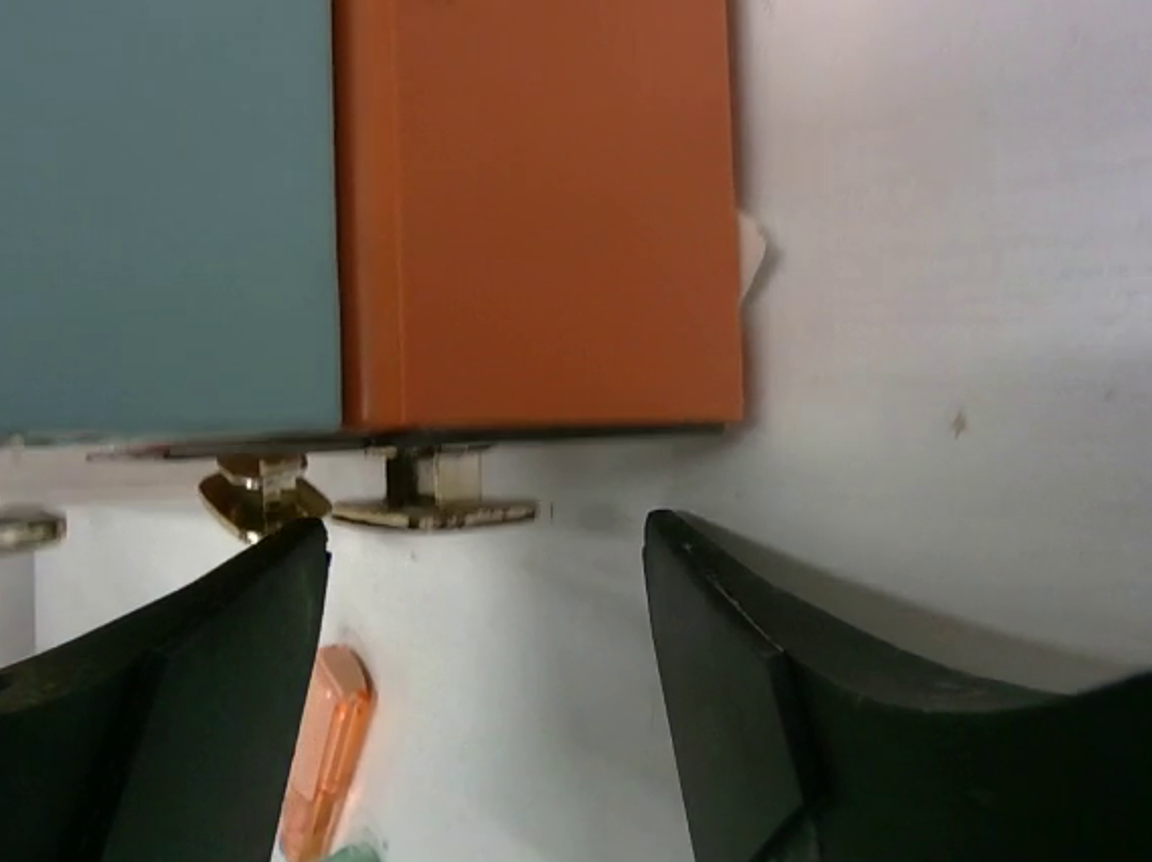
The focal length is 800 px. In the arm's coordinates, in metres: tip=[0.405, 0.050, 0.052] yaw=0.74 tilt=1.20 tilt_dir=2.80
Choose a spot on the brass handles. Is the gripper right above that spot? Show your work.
Brass handles: pixel (430, 512)
Going straight down, the gripper lands at: (592, 525)
Offset right in the picture ≈ -0.002 m
Offset up in the picture ≈ 0.003 m
Picture right, in the arm's axes = (cos(yaw), sin(yaw)) = (cos(0.74), sin(0.74)) = (0.738, 0.674)
Picture up, in the arm's axes = (-sin(yaw), cos(yaw)) = (-0.674, 0.738)
Move = offset right × picture right + offset up × picture up = -0.002 × (0.738, 0.674) + 0.003 × (-0.674, 0.738) = (-0.003, 0.001) m
Goal = tip + move = (0.405, 0.050) + (-0.003, 0.001) = (0.402, 0.051) m
Distance to move = √((-0.003)² + 0.001²) = 0.003 m
Lined up (within 0.02 m)? 0.003 < 0.02, so yes
